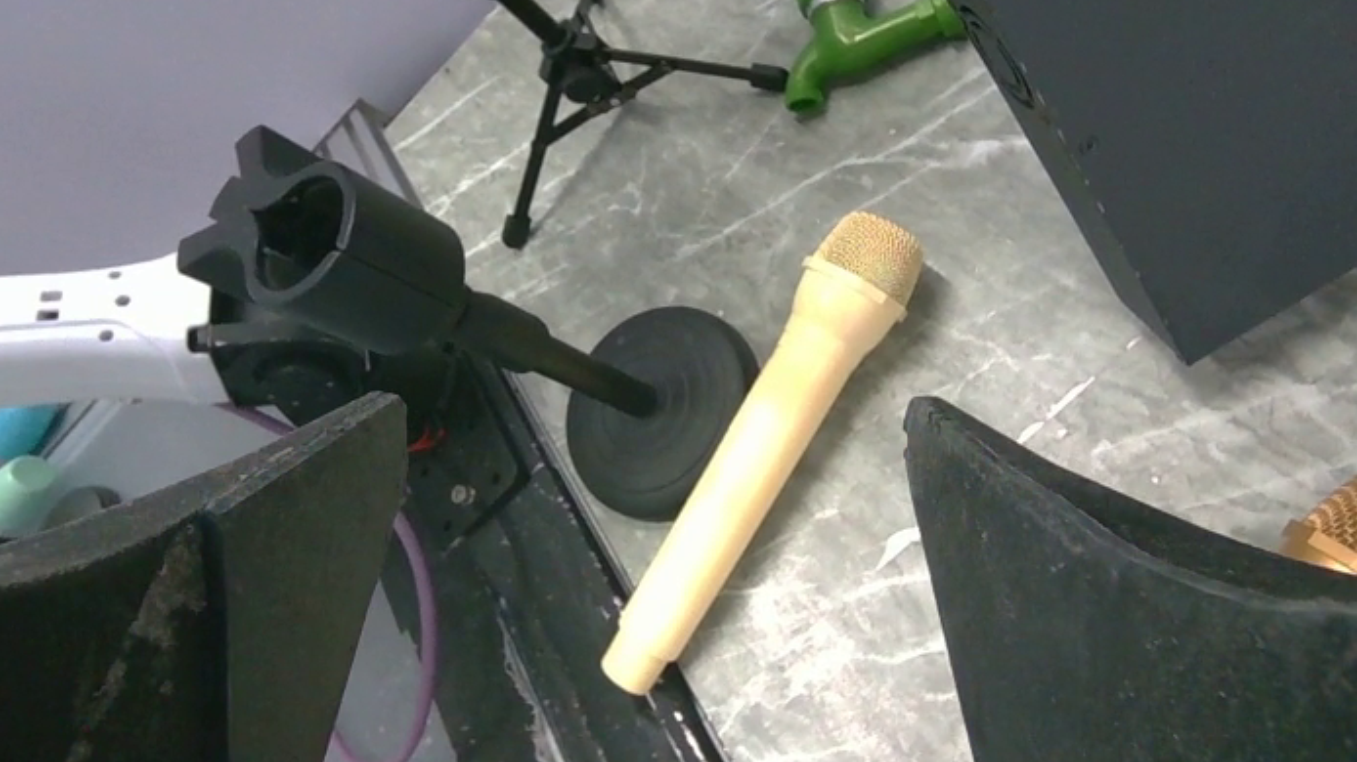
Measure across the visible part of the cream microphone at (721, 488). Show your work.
Physical size ≈ 23.1 cm
Opposite edges: (603, 669), (895, 225)
Size in the image = √((895 − 603)² + (669 − 225)²) = 531 px
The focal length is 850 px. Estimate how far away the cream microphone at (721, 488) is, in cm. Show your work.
Distance from the camera = focal length × physical size / size in the image = 850 × 23.1 / 531 = 37.0 cm
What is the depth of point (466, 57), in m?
0.647
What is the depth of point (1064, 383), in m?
0.342
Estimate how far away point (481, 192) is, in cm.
57.8
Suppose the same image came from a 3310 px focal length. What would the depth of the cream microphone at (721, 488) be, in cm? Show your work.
Distance from the camera = focal length × physical size / size in the image = 3310 × 23.1 / 531 = 144.0 cm
